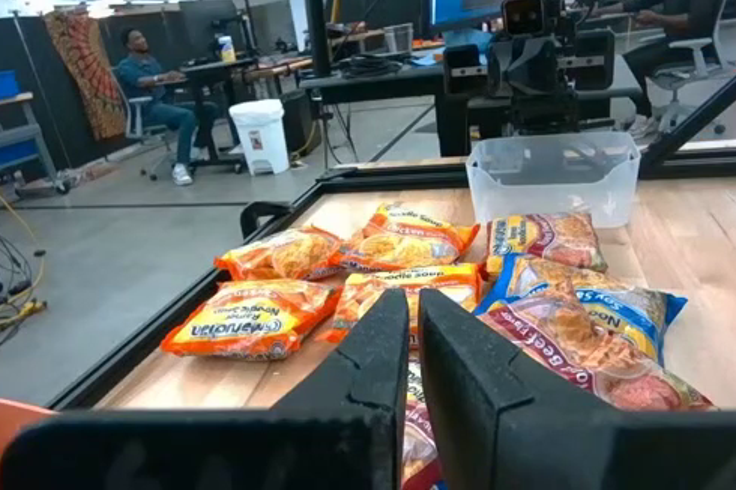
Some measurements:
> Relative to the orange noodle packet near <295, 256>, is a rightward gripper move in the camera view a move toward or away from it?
away from
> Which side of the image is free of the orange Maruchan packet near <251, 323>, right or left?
right
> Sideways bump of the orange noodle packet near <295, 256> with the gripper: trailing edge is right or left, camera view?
right
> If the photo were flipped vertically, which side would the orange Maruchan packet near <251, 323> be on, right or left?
left
